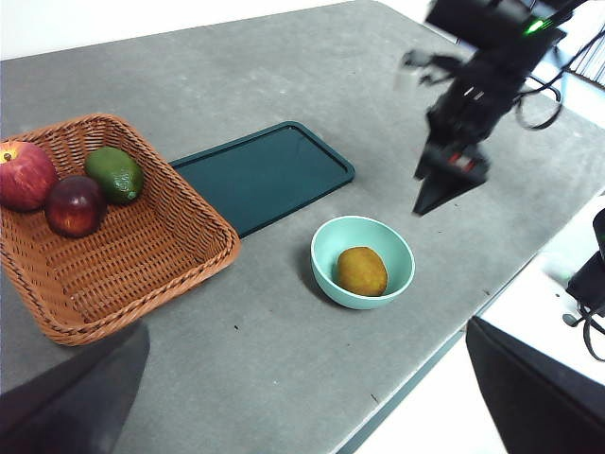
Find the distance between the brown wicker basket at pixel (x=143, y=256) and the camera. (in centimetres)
About 48.6 centimetres.

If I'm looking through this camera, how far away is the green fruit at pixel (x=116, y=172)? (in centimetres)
About 49.6 centimetres.

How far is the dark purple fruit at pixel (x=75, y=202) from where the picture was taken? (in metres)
About 0.452 metres.

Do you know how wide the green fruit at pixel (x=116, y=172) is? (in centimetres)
About 4.7 centimetres.

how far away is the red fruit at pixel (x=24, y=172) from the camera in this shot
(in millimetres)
About 454 millimetres.

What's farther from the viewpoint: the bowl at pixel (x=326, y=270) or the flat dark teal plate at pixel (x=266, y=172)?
The flat dark teal plate.

